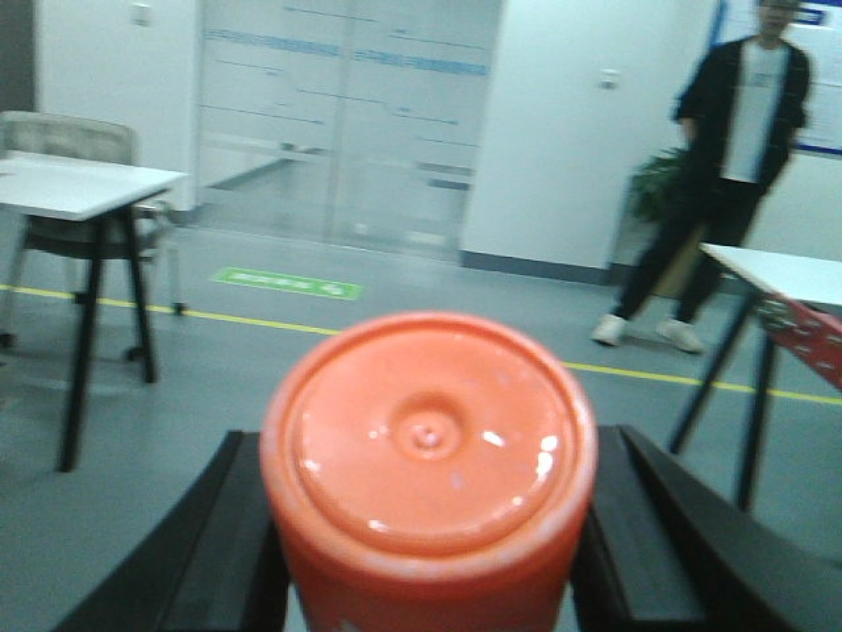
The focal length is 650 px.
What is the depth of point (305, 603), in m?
0.084
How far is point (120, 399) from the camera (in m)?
2.098
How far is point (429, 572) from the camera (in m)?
0.074
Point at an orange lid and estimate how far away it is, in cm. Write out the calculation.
Position in the image: (422, 433)
Edge pixels: (278, 390), (575, 478)
Size in pixels = sqrt((575 - 278)**2 + (478 - 390)**2) = 310 px
Real size ~ 4.2 cm
Depth = focal length * real size / size in pixels = 650 * 4.2 / 310 = 8.8 cm
